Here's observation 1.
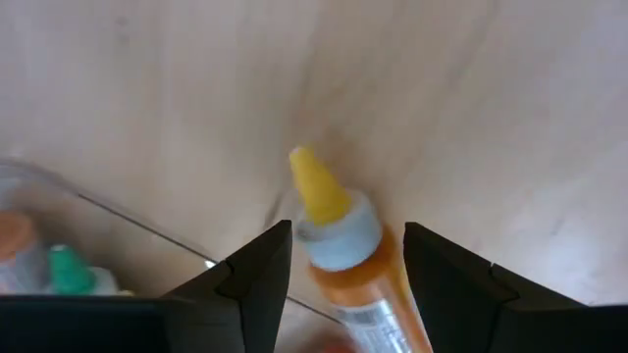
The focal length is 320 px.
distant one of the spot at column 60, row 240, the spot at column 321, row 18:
the spot at column 60, row 240
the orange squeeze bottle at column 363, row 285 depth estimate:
11.1 cm
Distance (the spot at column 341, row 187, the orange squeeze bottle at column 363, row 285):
3.5 cm
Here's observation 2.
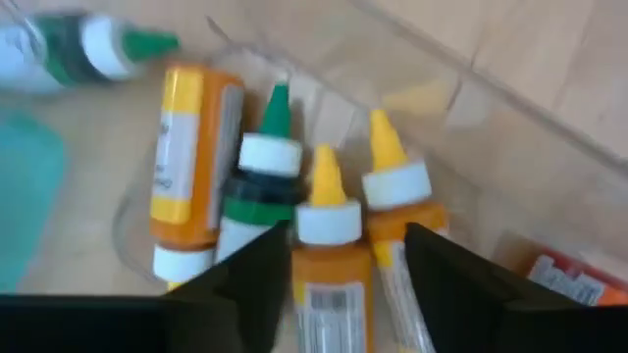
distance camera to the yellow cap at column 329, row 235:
12.7 cm
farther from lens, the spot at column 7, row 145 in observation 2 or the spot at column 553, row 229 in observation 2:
the spot at column 7, row 145 in observation 2
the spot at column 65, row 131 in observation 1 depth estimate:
12.4 cm
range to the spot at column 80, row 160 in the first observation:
13.1 cm
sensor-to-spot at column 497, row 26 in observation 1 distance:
9.0 cm
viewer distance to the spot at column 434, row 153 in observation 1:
11.3 cm
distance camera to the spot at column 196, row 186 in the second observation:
13.5 cm
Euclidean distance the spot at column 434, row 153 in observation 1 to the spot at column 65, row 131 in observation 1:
14.2 cm
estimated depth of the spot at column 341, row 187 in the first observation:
11.6 cm
